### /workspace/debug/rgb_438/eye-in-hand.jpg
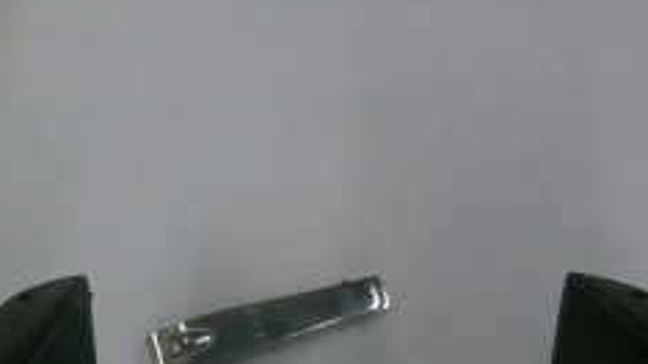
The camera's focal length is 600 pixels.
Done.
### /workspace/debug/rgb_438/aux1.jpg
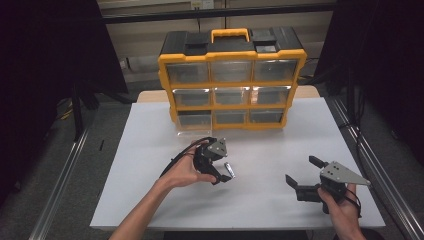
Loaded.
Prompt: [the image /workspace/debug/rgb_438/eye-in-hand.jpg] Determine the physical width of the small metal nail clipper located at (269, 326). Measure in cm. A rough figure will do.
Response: about 1 cm

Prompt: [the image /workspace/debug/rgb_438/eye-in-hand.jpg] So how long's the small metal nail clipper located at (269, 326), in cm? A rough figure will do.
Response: about 6 cm

